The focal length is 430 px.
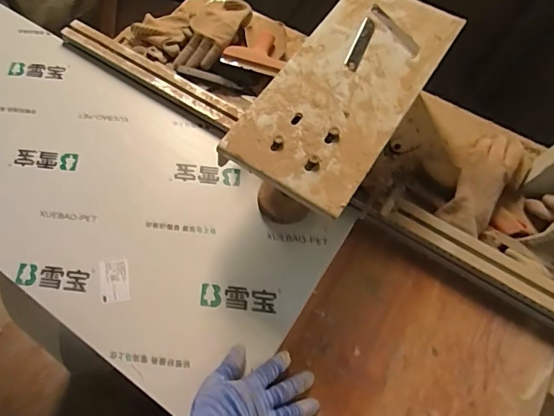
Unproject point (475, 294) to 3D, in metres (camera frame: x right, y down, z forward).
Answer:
(0.265, 0.119, 0.668)

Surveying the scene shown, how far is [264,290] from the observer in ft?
2.002

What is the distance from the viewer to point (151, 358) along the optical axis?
0.548 meters

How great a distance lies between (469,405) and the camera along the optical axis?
59.8cm

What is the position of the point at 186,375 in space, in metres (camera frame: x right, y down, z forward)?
(-0.120, 0.216, 0.553)

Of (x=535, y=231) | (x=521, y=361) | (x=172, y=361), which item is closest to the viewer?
(x=172, y=361)

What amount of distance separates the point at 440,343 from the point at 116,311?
0.438 metres

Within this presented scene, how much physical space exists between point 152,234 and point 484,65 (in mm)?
1524

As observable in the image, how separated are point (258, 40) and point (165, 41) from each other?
0.177 m

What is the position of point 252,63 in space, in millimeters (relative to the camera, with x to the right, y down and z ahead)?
(-48, -257, 766)

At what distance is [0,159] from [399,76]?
613 millimetres

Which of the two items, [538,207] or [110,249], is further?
[538,207]

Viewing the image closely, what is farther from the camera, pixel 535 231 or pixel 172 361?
pixel 535 231

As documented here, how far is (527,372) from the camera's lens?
630 mm

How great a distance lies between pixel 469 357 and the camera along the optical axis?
63.1 centimetres

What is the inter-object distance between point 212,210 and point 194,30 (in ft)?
1.219

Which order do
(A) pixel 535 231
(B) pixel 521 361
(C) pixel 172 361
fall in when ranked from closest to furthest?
(C) pixel 172 361, (B) pixel 521 361, (A) pixel 535 231

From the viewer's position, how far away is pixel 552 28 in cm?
154.0

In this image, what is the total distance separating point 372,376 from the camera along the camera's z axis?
60.4cm

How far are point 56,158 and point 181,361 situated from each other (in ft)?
1.248

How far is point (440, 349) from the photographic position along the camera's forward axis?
632 mm

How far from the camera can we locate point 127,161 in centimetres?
66.9

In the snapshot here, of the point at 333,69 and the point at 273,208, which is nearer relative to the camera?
the point at 333,69
